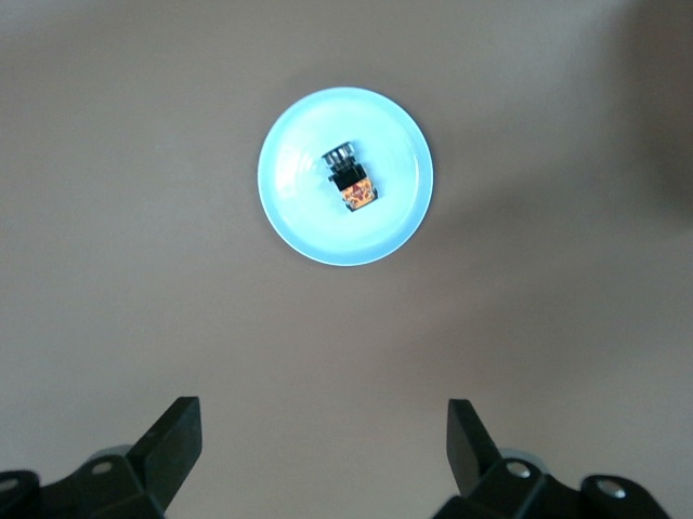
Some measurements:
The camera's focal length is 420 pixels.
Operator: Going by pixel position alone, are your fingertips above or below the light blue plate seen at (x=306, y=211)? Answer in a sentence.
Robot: The fingertips appear below the light blue plate seen at (x=306, y=211) in the image.
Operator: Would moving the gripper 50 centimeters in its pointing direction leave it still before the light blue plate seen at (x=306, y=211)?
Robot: no
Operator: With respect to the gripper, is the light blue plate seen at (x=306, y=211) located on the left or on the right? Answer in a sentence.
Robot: The side of the gripper that the light blue plate seen at (x=306, y=211) is on is the left.
